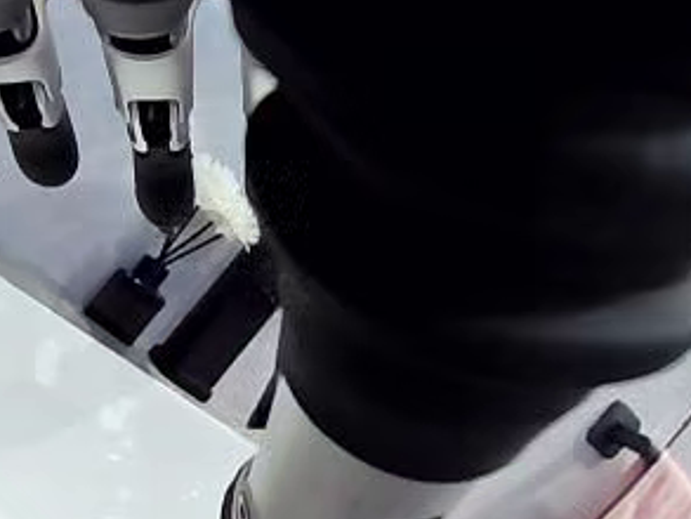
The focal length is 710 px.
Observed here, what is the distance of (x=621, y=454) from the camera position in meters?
0.86

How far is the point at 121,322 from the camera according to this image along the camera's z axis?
0.51m

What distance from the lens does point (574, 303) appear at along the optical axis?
65mm

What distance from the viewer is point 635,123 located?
53mm

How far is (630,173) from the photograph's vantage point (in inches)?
2.15

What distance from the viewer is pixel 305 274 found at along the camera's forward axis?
6.7 cm

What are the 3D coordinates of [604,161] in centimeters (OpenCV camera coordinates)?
(1.8, -0.7, 5.4)

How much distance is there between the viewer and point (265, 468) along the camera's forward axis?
94 millimetres

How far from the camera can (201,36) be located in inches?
21.24

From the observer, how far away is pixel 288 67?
0.06 metres
